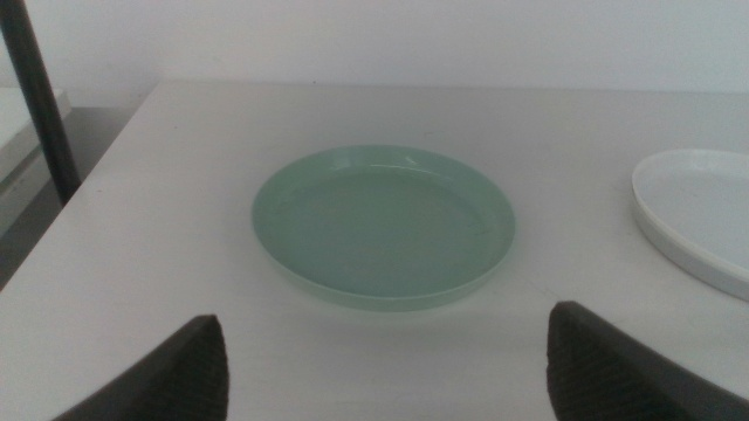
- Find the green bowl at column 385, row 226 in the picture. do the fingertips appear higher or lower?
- In the picture, the fingertips appear lower than the green bowl at column 385, row 226.
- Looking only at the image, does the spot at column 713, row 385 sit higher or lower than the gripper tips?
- In the image, the spot at column 713, row 385 appears lower than the gripper tips.
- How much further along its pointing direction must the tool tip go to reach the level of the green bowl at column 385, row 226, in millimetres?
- Something like 250 mm.
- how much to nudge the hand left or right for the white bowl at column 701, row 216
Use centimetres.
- Roughly 24 cm to the right for the white bowl at column 701, row 216.
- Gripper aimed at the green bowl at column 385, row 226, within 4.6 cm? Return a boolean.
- false
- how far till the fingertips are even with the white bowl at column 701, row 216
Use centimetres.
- Approx. 27 cm.
